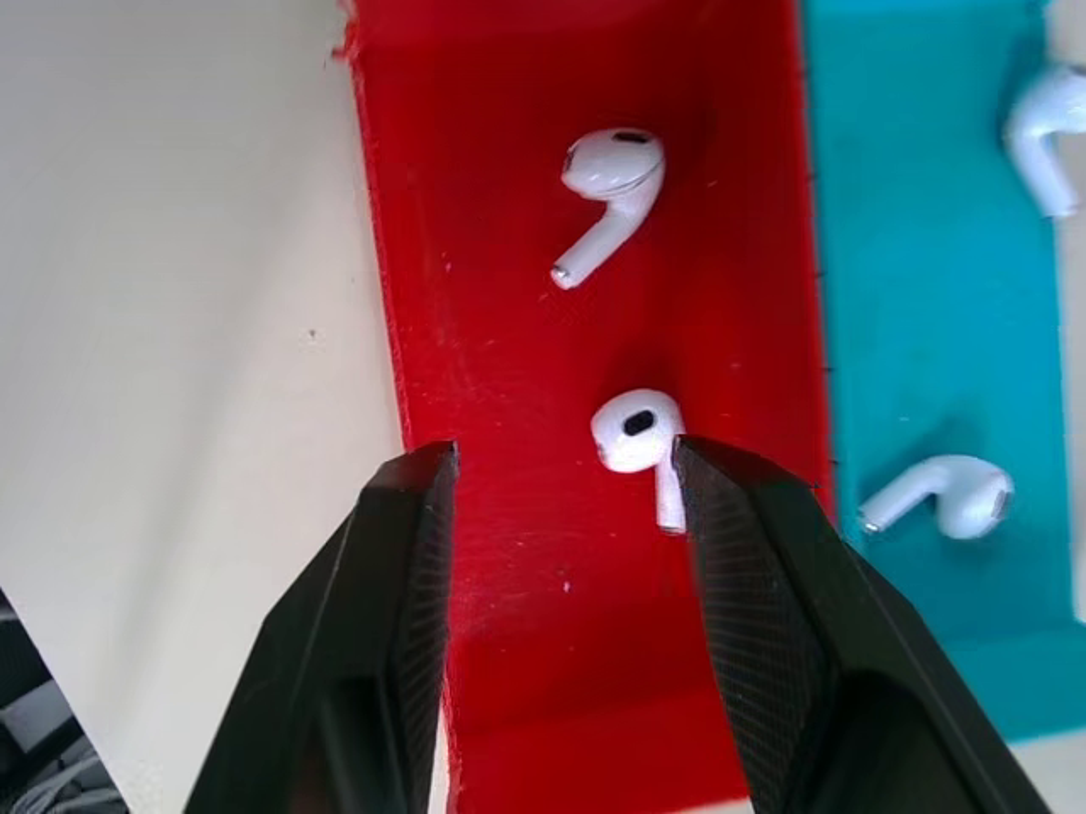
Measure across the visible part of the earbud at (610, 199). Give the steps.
True size ≈ 2.8 cm
Edge pixels: (603, 262), (618, 129)
Size in the image = √((618 - 603)² + (262 - 129)²) = 134 px
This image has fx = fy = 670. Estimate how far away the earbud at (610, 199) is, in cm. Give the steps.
Distance from the camera = focal length × true size / size in the image = 670 × 2.8 / 134 = 14.0 cm
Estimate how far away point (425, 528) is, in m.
0.072
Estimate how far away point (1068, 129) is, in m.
0.159
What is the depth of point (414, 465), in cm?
8.7
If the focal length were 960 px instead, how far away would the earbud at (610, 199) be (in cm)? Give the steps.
Distance from the camera = focal length × true size / size in the image = 960 × 2.8 / 134 = 20.1 cm
